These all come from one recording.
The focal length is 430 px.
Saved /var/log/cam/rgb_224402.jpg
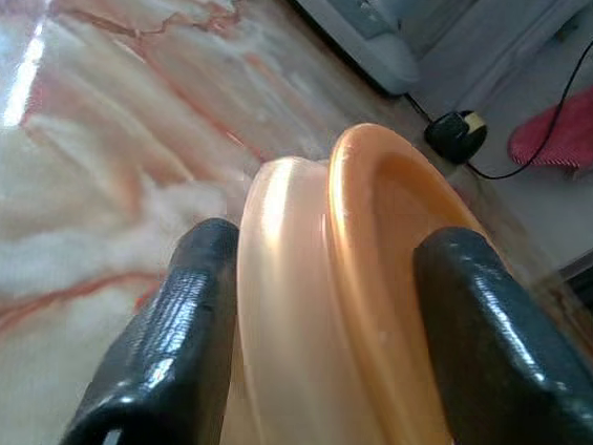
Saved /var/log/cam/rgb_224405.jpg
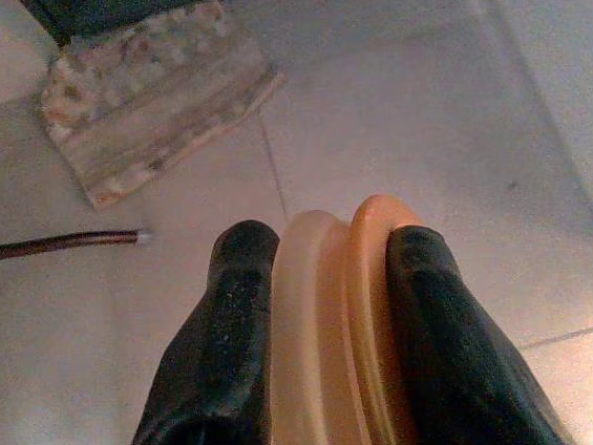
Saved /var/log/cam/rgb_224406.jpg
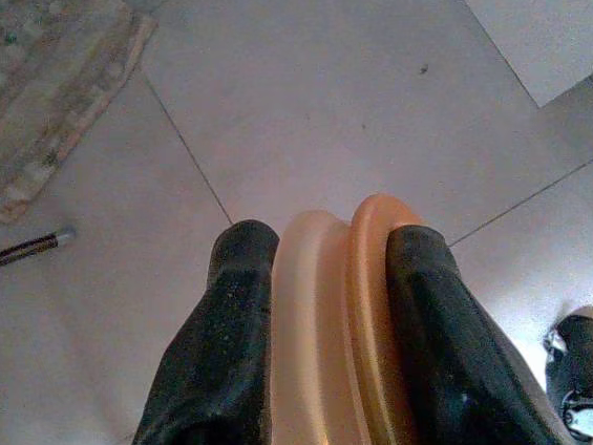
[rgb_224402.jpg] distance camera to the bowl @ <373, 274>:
8.3 centimetres.
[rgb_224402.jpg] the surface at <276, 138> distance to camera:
25.7 centimetres.
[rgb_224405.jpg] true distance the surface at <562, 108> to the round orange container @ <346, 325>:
78.0 centimetres.
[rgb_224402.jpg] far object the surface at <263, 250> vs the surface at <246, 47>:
The surface at <246, 47>.
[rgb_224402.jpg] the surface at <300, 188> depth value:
10.1 centimetres.
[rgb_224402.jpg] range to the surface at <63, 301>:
11.1 centimetres.
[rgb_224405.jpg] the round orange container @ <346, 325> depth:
7.5 centimetres.
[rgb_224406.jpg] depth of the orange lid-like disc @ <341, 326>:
8.0 centimetres.
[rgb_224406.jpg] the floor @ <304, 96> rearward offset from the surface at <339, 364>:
58.5 centimetres.
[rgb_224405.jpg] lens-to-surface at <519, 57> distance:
75.8 centimetres.
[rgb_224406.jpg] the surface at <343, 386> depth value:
7.1 centimetres.
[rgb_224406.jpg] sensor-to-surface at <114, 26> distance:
71.1 centimetres.
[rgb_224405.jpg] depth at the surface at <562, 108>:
69.4 centimetres.
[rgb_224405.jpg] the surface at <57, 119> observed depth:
78.0 centimetres.
